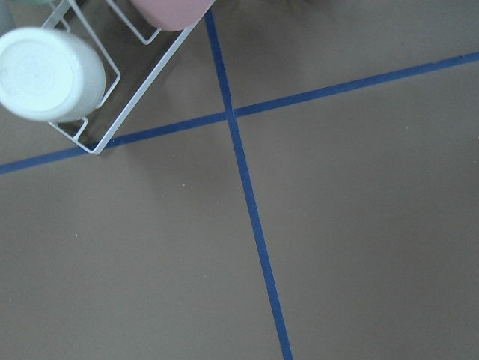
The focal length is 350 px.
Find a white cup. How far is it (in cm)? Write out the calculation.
Location: (52, 74)
Endpoints: (52, 29), (52, 121)
Apparent size = 121 − 29 = 92 px
True size ≈ 5.9 cm
Depth = focal length × true size ÷ apparent size = 350 × 5.9 ÷ 92 = 22.4 cm
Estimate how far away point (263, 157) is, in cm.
38.2
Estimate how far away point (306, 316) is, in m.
0.373
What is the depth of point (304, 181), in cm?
38.0
